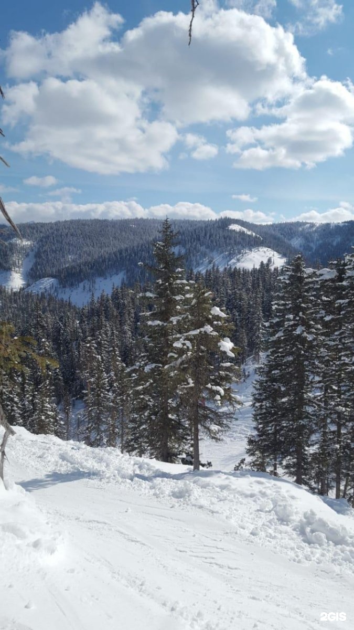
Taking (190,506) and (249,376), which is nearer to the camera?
(190,506)

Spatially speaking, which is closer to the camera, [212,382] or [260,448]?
[212,382]

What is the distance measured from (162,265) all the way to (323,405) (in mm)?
12506

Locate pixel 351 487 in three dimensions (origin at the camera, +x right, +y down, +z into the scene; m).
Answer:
(9.12, 9.02, 18.47)

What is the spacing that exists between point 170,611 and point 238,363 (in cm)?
6840

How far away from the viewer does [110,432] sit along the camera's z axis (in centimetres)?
4312

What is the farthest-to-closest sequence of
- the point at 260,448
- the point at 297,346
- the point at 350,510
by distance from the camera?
the point at 260,448 > the point at 297,346 > the point at 350,510

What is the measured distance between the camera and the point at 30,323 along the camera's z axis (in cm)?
7725

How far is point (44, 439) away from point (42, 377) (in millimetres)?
28318

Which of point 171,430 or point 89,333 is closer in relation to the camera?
point 171,430

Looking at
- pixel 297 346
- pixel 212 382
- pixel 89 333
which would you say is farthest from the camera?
pixel 89 333

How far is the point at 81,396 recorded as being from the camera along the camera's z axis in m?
74.3

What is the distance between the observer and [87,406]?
153ft

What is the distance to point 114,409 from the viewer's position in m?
43.8

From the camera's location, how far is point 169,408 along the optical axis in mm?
17797

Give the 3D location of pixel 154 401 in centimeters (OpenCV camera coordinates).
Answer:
(-117, 459, 1875)

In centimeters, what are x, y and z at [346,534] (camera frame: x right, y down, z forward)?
(430, 557, 895)

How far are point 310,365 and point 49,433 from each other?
29.1 metres

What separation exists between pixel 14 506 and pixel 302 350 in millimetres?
15889

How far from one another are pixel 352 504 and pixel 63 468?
14.0m

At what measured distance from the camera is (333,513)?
431 inches

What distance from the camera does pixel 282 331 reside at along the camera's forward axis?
787 inches

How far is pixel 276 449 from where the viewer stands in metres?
20.7
